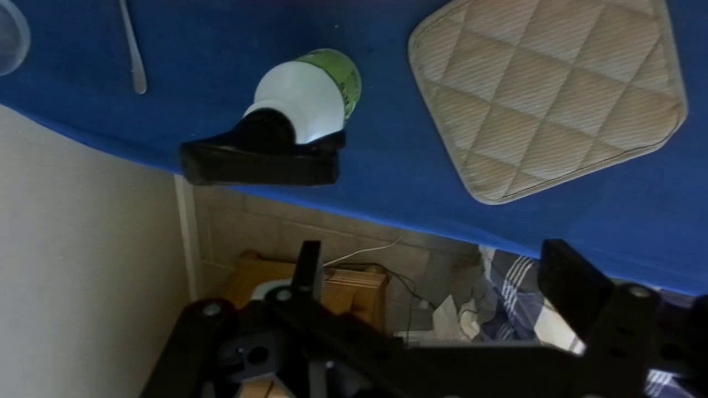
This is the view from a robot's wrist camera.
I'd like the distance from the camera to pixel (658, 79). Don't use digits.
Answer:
thirty-six centimetres
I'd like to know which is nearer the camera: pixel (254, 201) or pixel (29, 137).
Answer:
pixel (29, 137)
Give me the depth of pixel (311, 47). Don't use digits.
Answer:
thirty-nine centimetres
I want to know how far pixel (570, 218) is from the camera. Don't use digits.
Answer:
forty-four centimetres
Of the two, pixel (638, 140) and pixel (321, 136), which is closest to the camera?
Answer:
pixel (321, 136)
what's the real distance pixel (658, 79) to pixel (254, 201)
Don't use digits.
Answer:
one hundred thirty-five centimetres
